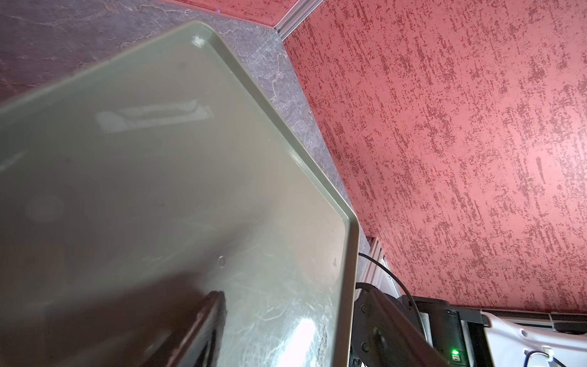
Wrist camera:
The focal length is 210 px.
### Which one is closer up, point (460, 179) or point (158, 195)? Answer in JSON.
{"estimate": "point (158, 195)"}

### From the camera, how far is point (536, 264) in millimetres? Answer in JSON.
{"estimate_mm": 561}

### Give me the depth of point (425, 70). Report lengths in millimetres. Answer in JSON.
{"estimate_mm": 530}

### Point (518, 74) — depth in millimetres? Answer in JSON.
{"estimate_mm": 455}

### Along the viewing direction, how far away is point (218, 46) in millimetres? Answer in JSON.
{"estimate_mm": 132}

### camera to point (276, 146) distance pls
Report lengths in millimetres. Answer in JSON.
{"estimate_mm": 159}

